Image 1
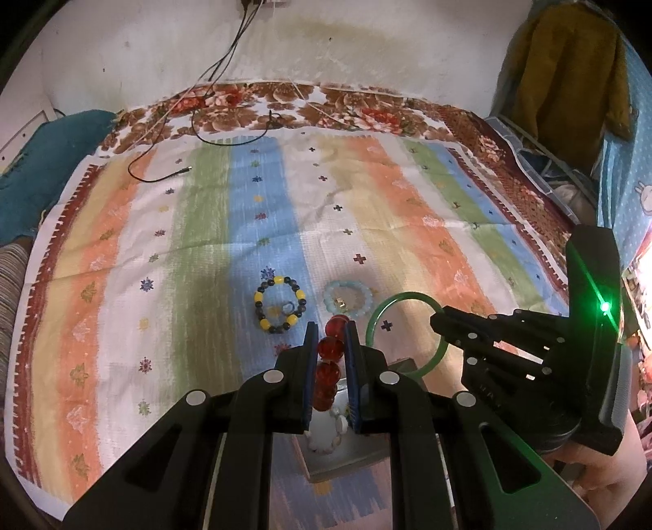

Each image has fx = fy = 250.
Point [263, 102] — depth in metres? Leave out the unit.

0.691

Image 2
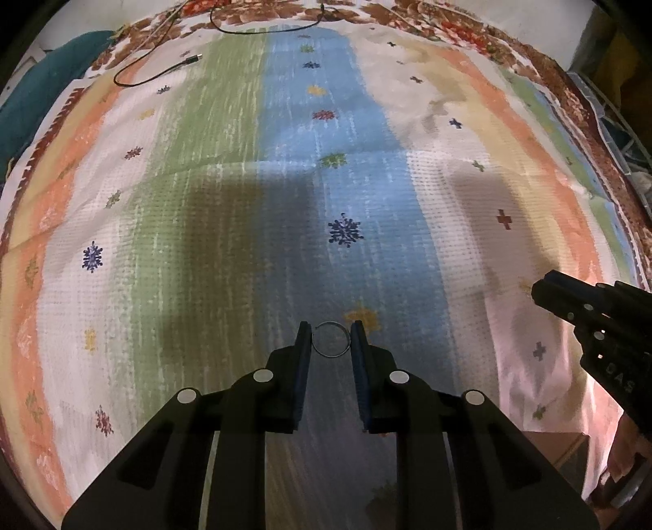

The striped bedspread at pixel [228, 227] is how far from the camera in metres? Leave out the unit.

0.150

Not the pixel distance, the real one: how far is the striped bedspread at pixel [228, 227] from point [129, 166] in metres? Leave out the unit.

0.136

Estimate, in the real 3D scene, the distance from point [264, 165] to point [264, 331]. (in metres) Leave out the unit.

0.117

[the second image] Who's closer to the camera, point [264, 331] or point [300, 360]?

point [300, 360]

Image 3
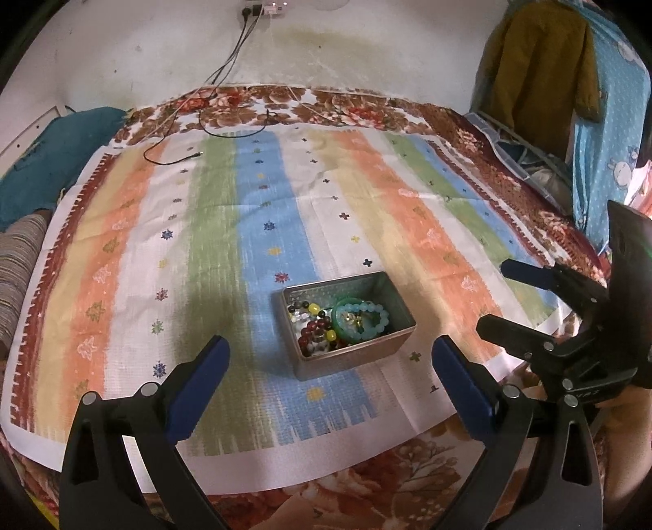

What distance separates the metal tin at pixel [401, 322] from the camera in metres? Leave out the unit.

0.297

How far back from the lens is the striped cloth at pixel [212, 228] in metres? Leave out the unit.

0.401

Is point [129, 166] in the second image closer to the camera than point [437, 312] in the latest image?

yes

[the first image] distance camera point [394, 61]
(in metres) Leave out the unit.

0.725

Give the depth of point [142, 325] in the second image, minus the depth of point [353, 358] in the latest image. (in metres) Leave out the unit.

-0.149

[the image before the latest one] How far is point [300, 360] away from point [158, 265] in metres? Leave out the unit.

0.114

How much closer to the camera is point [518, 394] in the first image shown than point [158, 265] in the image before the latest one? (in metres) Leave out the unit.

0.043

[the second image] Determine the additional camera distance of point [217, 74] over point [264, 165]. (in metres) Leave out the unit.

0.042

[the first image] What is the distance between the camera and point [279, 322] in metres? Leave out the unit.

0.316

